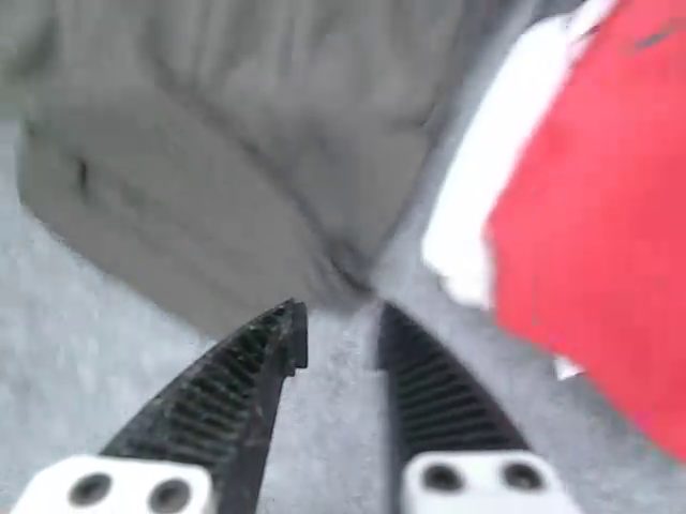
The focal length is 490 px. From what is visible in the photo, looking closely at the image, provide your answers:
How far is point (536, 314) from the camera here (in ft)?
0.490

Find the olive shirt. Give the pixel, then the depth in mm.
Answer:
(215,161), 182 mm

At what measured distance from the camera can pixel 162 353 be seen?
0.203 meters

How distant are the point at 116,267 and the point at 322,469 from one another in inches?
5.03

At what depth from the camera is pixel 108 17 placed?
166 mm

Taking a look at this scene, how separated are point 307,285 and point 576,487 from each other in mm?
169

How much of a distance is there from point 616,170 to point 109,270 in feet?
0.596

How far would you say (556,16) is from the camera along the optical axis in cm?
16.0

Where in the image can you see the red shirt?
(600, 214)

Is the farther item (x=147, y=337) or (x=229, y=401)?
(x=147, y=337)

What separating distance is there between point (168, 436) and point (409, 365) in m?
0.050

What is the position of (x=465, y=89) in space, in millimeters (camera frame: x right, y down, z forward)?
(47, -60, 180)

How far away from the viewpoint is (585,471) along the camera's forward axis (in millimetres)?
236

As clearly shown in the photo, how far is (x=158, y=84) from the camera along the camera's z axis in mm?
173

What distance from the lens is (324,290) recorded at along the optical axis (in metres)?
0.200

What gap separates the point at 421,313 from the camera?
206 millimetres

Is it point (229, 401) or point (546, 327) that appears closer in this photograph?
point (229, 401)

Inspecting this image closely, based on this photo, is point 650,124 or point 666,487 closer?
point 650,124

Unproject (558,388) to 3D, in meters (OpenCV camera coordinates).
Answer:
(0.100, 0.062, 0.221)
